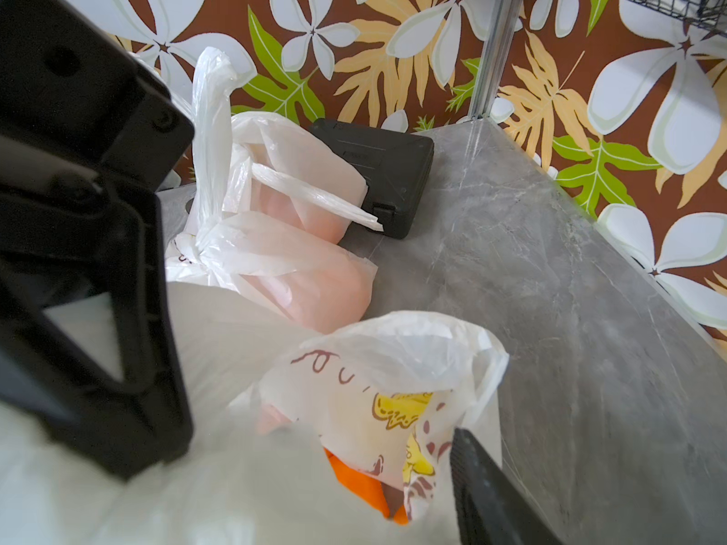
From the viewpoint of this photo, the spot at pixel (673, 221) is 41 cm away.
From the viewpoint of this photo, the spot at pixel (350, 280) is 34 cm away.
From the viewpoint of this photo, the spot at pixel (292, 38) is 51 cm away.
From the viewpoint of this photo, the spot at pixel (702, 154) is 37 cm away.
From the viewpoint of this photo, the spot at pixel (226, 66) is 25 cm away.
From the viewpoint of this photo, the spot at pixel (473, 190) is 54 cm away.
